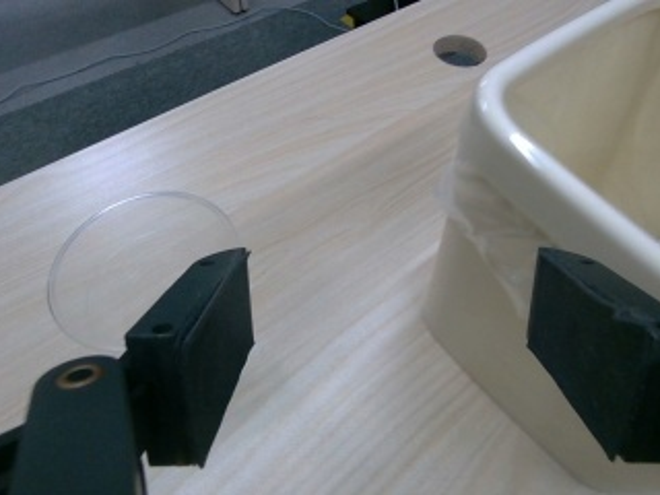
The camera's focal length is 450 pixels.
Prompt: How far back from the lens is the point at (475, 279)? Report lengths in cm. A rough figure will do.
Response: 18

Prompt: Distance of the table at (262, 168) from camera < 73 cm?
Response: yep

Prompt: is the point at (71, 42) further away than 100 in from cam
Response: nope

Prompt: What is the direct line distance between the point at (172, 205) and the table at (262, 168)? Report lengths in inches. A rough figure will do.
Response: 3

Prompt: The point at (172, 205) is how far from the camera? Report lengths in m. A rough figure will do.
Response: 0.31

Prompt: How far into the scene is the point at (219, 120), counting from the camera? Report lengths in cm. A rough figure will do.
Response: 35

